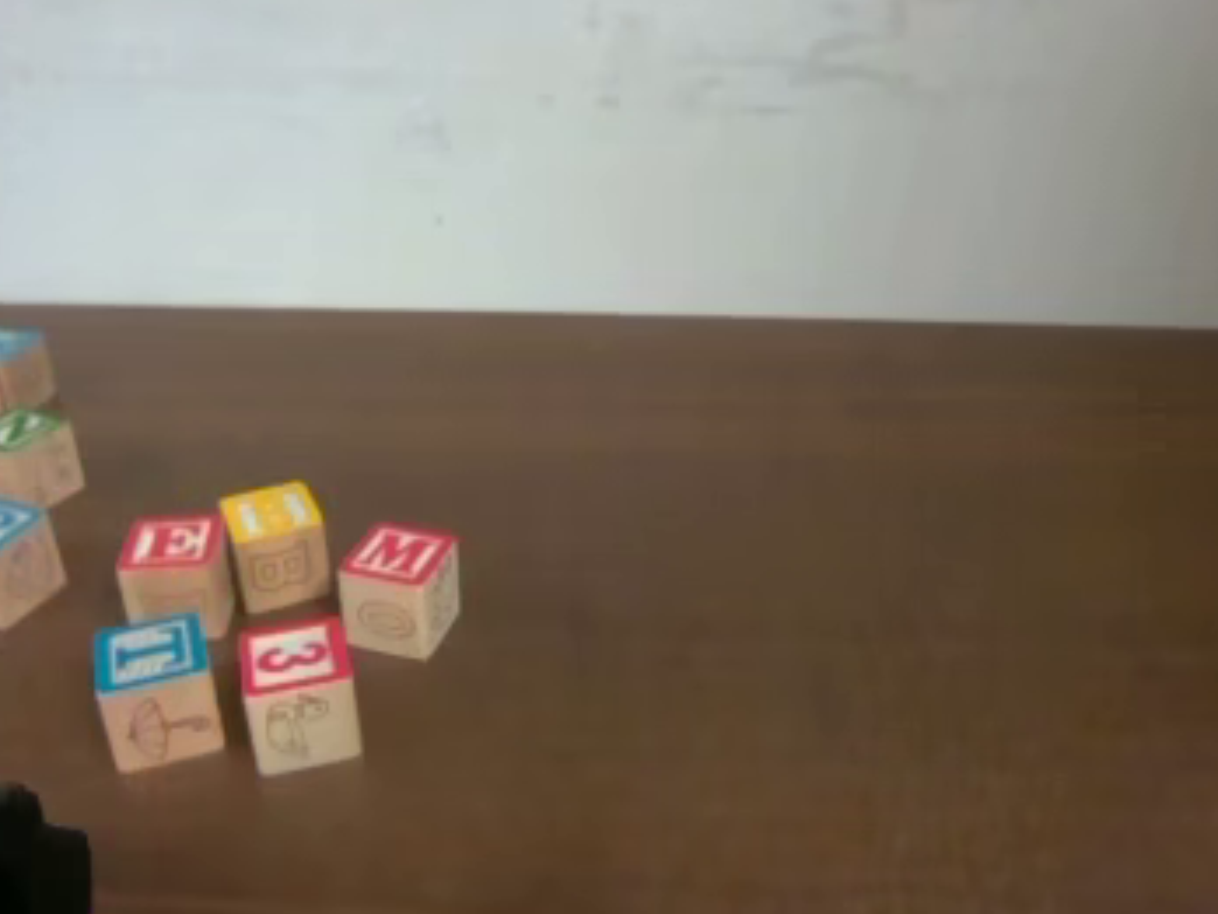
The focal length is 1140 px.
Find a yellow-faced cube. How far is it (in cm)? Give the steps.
Location: (274, 516)
Opposite edges: (236, 556), (325, 536)
Size in pixels = sqrt((325 - 236)**2 + (556 - 536)**2) = 91 px
Actual size ~ 3.0 cm
Depth = focal length * actual size / size in pixels = 1140 * 3.0 / 91 = 37.6 cm
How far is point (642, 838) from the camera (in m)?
0.311
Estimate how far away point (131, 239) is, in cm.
61.0
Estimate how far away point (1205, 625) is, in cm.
39.8
